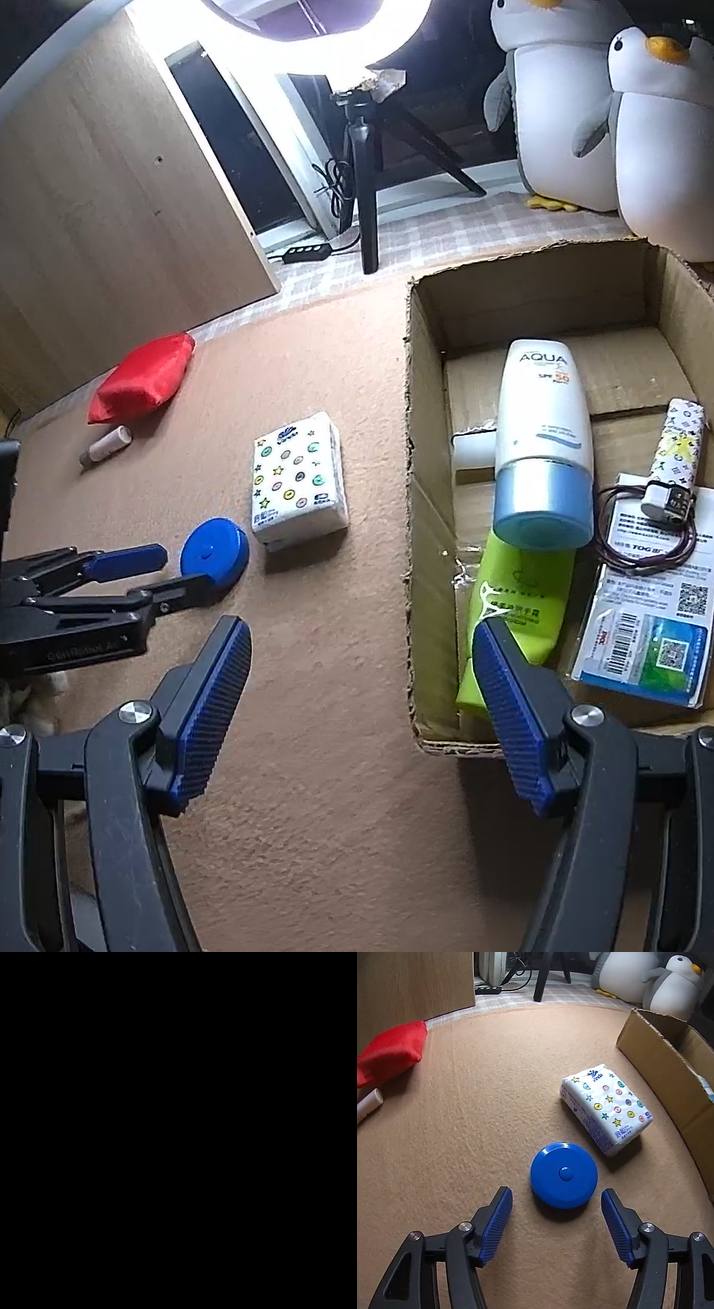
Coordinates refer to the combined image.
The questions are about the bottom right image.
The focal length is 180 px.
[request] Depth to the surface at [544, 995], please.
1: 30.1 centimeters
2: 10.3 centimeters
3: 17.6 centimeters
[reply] 1
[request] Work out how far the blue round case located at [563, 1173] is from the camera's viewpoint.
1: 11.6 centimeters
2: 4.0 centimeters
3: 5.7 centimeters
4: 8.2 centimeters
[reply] 1
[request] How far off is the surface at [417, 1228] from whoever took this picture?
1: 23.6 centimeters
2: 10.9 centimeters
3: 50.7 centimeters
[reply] 2
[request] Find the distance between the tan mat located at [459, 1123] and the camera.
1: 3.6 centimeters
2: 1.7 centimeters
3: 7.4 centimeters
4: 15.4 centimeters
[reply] 4
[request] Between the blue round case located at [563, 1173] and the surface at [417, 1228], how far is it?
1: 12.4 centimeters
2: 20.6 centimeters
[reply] 1
